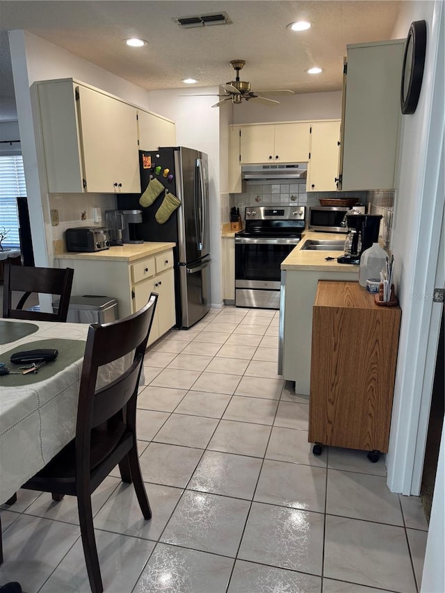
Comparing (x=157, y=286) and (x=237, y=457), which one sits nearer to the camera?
(x=237, y=457)

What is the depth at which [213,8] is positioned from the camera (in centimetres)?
258

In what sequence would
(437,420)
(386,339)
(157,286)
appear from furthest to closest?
(157,286)
(437,420)
(386,339)

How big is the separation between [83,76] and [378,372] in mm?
3331

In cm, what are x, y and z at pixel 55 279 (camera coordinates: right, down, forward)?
(-86, -9, 212)

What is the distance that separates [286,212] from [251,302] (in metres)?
1.25

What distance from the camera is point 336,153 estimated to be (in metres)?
4.82

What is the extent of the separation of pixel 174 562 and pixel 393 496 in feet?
3.33

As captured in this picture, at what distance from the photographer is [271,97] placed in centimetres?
507

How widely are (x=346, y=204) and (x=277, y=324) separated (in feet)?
5.33

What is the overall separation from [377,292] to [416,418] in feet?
2.38

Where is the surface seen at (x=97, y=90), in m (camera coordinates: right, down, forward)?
(-0.97, -1.60, 3.21)

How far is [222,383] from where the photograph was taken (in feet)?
9.89

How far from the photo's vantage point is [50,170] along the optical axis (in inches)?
123

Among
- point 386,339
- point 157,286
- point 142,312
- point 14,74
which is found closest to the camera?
point 142,312

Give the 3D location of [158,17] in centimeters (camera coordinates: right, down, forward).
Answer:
(-41, -181, 269)

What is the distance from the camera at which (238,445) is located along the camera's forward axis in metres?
2.28

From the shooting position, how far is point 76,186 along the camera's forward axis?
3104mm

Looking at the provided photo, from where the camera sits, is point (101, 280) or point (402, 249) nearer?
point (402, 249)

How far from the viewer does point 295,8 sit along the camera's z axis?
2.59 m

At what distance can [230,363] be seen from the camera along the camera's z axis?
337 cm

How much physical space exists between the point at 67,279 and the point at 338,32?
2.61 metres

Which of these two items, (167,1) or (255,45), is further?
(255,45)
